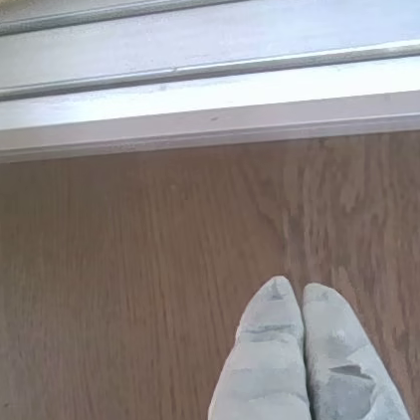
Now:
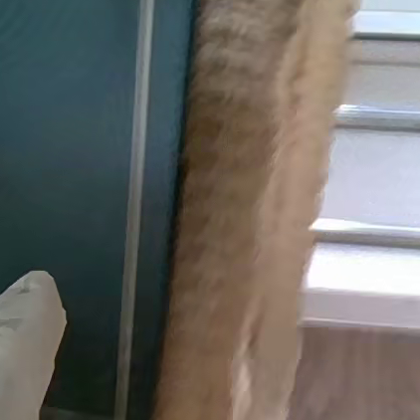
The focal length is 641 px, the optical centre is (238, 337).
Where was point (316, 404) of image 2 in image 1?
[347, 203]
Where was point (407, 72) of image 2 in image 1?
out of view
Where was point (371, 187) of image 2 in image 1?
[349, 22]
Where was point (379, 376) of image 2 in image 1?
[389, 177]
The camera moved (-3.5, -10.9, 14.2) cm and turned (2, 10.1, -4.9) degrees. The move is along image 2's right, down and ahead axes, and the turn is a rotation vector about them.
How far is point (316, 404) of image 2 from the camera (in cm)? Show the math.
Same point in image 1: (347, 203)
Lens distortion: small
Corrected for the turn = (347, 203) rotated by (-2, -10.1, 4.9) degrees = (243, 233)
Disparity in y = 233 − 404 = -171 px
Pixels from centre = 233 − 337 = -104 px
Depth = (focal length × move down − pixels from centre × move ahead) ÷ disparity = (641 × (-10.9) − (-104) × 14.2) ÷ (-171) = (-6986.9 − (-1476.8)) ÷ (-171) = -5510.1 ÷ (-171) = 32.2 cm
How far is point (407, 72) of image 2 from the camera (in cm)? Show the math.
Same point in image 1: out of view, so can't triangulate
Depth ≈ 22.4 cm
